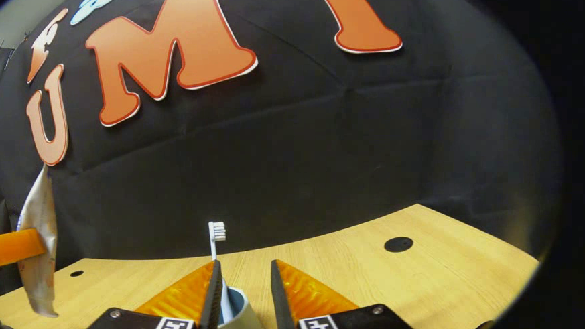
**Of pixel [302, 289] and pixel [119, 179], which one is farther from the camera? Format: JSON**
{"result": "pixel [119, 179]"}

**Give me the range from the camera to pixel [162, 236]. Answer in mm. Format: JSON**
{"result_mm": 449}

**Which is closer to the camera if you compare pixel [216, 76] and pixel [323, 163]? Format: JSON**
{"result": "pixel [216, 76]"}

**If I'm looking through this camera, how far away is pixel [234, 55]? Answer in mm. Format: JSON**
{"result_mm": 349}

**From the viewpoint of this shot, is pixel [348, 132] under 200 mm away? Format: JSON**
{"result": false}

